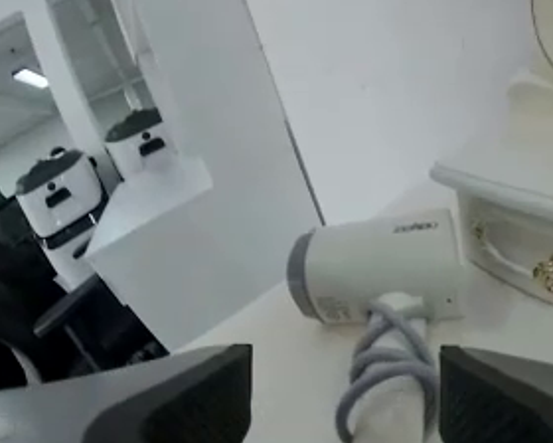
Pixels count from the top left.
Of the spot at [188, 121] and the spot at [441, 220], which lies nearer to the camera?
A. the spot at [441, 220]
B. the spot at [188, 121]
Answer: A
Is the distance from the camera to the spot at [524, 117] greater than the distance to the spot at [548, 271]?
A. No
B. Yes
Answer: B
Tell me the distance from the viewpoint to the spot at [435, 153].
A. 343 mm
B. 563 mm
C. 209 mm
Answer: A
